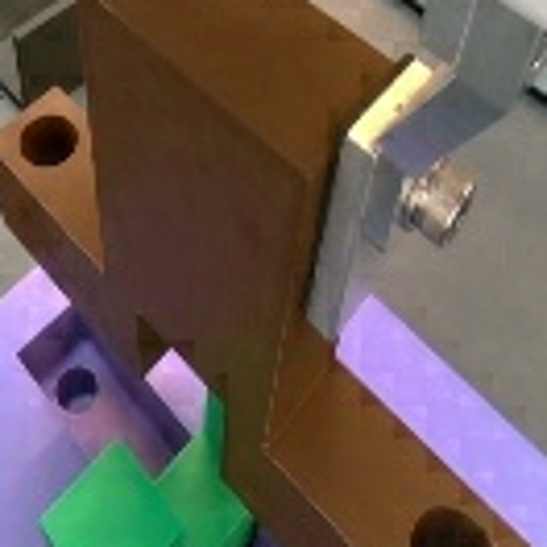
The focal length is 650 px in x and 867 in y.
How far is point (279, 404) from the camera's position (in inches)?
6.41

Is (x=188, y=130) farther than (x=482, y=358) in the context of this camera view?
No

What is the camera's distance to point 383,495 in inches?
6.70

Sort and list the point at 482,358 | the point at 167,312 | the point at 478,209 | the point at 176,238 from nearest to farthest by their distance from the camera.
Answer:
1. the point at 176,238
2. the point at 167,312
3. the point at 482,358
4. the point at 478,209

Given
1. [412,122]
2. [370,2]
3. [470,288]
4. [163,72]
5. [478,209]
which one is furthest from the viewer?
[370,2]

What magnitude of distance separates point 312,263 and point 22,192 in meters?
0.119

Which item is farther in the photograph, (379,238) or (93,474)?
(93,474)

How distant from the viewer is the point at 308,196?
0.118 m

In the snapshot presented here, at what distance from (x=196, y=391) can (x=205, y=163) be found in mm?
144

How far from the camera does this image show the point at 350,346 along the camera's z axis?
0.287 meters

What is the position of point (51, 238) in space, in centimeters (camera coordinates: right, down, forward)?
(-7.4, -0.9, 20.9)

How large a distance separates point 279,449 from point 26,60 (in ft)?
0.952

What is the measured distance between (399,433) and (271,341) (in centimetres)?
5.4

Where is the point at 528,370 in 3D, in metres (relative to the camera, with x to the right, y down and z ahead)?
(0.132, 0.039, 0.359)

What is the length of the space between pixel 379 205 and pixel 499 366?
264mm

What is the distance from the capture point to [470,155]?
435mm

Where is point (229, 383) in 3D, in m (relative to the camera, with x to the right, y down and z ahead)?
(-0.011, 0.021, 0.167)

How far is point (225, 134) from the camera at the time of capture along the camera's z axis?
0.125 m

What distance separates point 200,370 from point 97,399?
12.0 cm

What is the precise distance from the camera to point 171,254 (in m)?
0.159

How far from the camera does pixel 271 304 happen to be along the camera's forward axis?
13.9 cm

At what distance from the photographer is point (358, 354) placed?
285 millimetres
